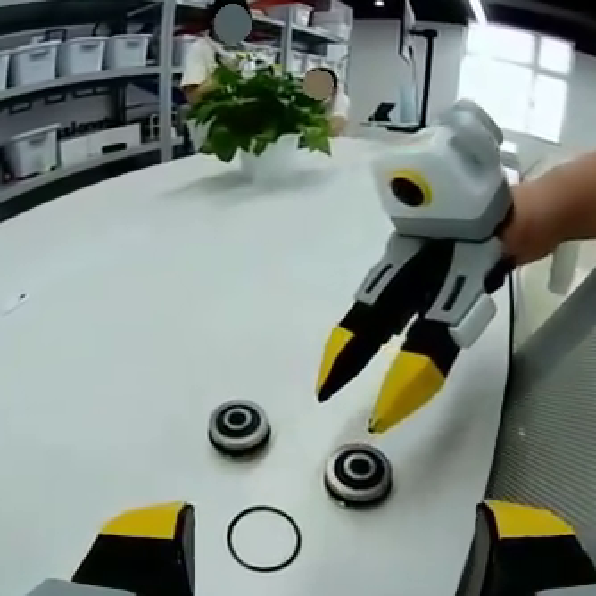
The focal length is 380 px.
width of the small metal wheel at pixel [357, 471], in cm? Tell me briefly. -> Somewhere near 4.0 centimeters.
